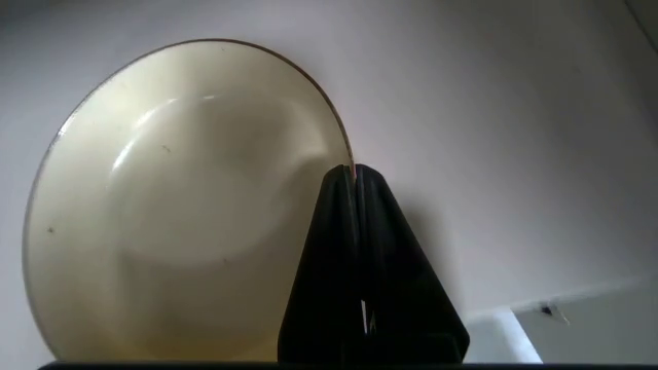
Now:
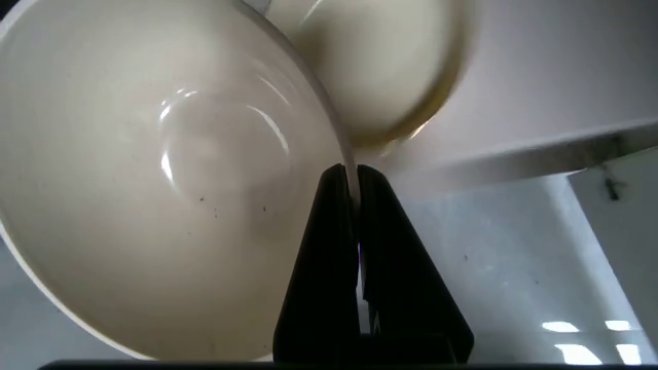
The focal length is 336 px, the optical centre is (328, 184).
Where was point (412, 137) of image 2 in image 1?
hidden
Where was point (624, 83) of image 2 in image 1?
[557, 221]
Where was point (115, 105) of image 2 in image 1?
out of view
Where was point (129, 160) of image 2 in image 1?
out of view
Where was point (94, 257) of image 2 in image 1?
out of view
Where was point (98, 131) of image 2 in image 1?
out of view
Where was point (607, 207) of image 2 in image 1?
[538, 319]
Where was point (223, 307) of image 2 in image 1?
out of view
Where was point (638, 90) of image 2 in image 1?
[576, 232]
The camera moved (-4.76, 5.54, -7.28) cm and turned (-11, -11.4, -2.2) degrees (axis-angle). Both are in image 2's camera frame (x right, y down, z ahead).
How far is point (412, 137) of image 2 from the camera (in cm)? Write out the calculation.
Match in image 1: hidden, so can't triangulate
Depth ~ 25.1 cm
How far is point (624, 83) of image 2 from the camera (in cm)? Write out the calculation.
Match in image 1: (557, 221)
Lens distortion: small
Without the rotation = (557, 221) rotated by (11, 11.4, 2.2) degrees = (669, 169)
Parallax in y = 169 - 83 = 86 px
Pixels from centre = 169 - 184 = -15 px
Depth = (focal length * move down - pixels from centre * move ahead) / parallax = (336 * 5.54 - (-15) * (-7.28)) / 86 = (1861.44 - 109.2) / 86 = 1752.24 / 86 = 20.4 cm
